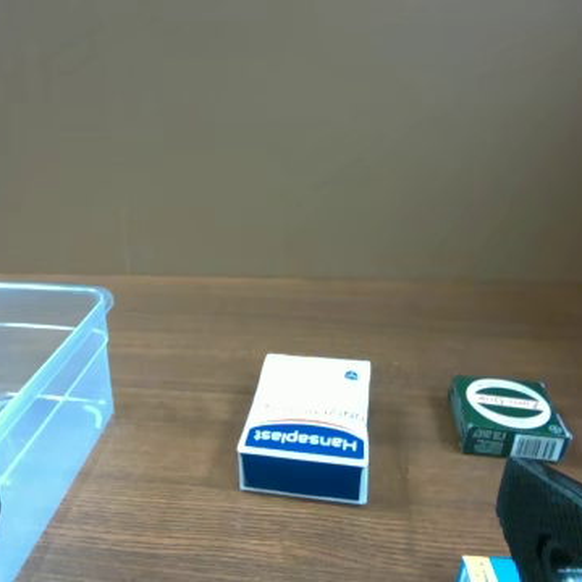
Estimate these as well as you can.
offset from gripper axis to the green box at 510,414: 0.168 m to the right; 0.155 m down.
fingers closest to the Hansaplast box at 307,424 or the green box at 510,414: The Hansaplast box.
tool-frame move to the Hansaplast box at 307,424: 0.028 m to the right; 0.144 m down; 0.194 m forward.
